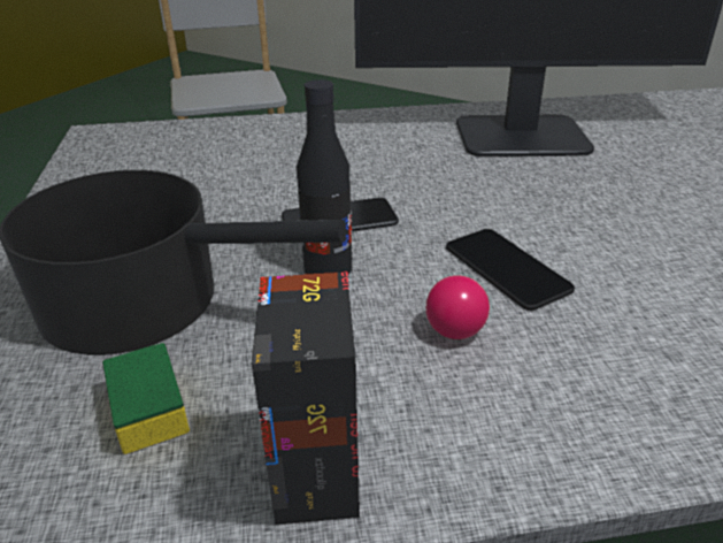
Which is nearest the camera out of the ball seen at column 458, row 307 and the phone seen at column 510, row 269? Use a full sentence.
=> Of the ball seen at column 458, row 307 and the phone seen at column 510, row 269, the one in front from the camera's view is the ball.
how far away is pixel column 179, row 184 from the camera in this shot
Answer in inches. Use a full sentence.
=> The picture puts pixel column 179, row 184 at a depth of 29.0 inches.
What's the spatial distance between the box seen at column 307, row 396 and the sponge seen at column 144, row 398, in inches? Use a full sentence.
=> Between the box seen at column 307, row 396 and the sponge seen at column 144, row 398, the distance is 8.1 inches.
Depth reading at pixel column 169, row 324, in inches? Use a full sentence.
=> Along the camera's viewing axis, pixel column 169, row 324 is 26.3 inches out.
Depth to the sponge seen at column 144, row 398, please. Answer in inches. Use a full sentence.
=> The distance between the lens and the sponge seen at column 144, row 398 is 21.8 inches.
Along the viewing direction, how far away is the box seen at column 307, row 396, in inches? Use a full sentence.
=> The depth of the box seen at column 307, row 396 is 16.4 inches.
